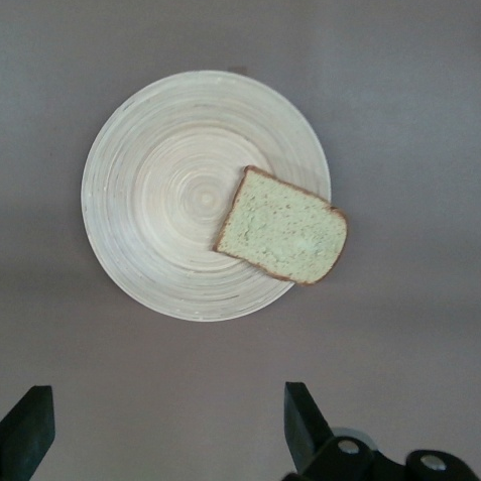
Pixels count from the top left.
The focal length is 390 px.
The distance separating the plate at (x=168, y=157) from the fingertips is 37cm.
The left/right gap between the gripper fingers and the bread measures 11cm to the right.
The bread has a depth from the camera of 47cm.
